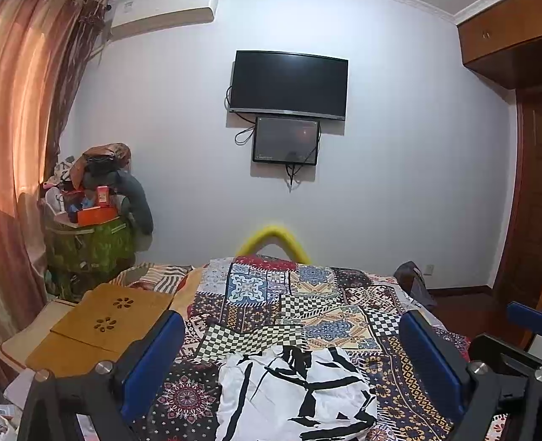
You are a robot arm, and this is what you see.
the surface at column 107, row 94 depth value = 1.52 m
measured depth of the surface at column 344, row 68 = 1.44 m
the surface at column 429, row 233 z distance from camera = 1.75 m
the surface at column 107, row 94 → the surface at column 429, row 233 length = 2.73 m
real distance the surface at column 372, row 178 to the surface at column 371, row 206 = 0.20 m
the surface at column 371, row 206 depth value = 1.70 m
depth of the surface at column 372, row 178 = 1.66 m
